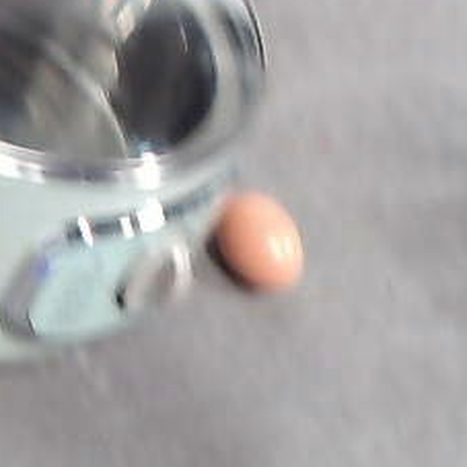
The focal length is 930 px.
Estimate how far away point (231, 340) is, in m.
0.51
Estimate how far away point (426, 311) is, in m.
0.59
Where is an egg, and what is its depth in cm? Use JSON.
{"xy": [260, 243], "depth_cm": 51.4}
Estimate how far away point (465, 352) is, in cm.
58.5
